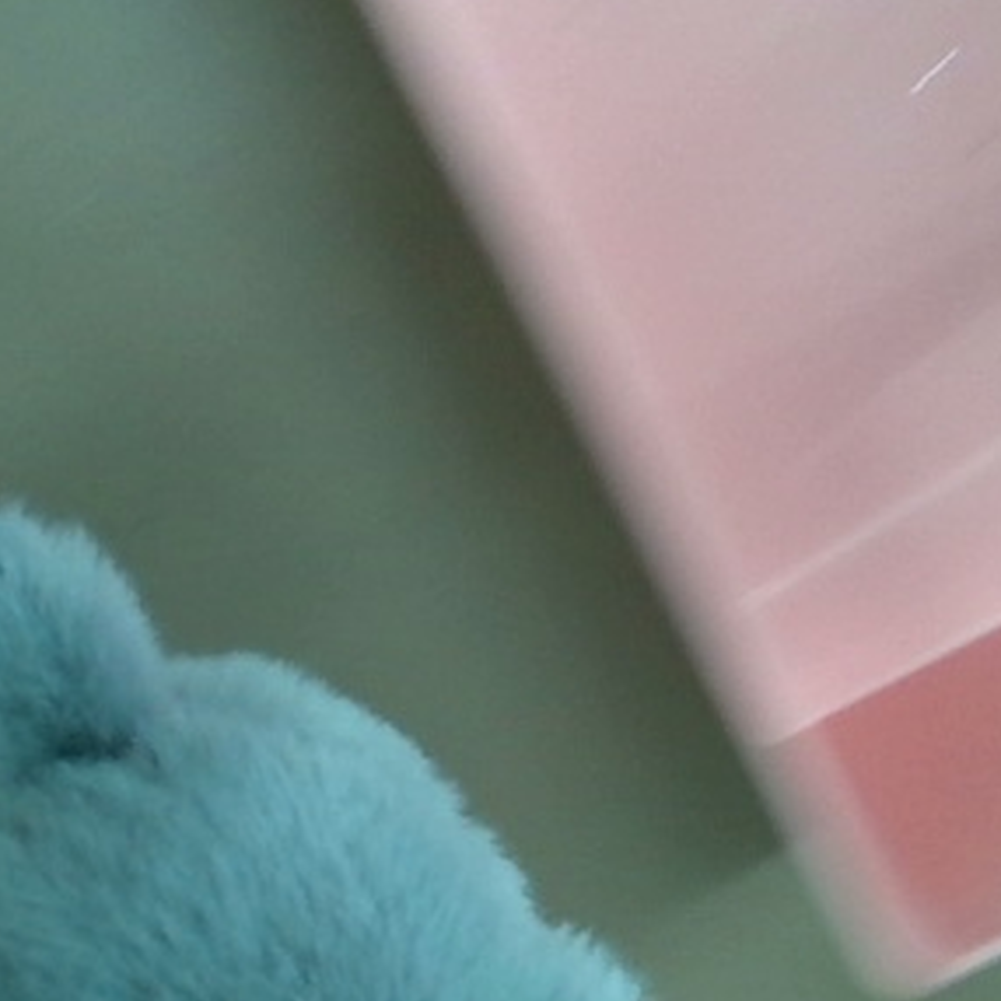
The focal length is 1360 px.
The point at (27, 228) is 0.0 cm above the work surface.
